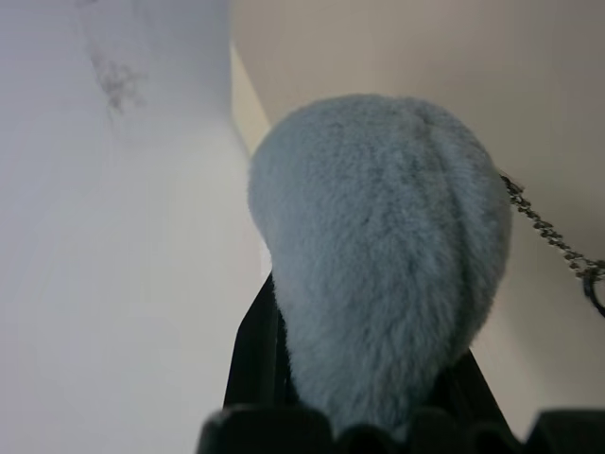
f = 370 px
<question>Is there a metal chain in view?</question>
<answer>Yes, there is.</answer>
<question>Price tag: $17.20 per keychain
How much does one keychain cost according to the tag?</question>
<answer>One keychain costs $17.20.</answer>
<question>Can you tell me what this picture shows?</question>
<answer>A fuzzy grey object with a metal chain beside it is seen up close between dark gripper parts, against pale plain surfaces.</answer>
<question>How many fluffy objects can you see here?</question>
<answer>There is one fluffy object.</answer>
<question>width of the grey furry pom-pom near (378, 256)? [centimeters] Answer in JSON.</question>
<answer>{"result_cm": 4.3}</answer>
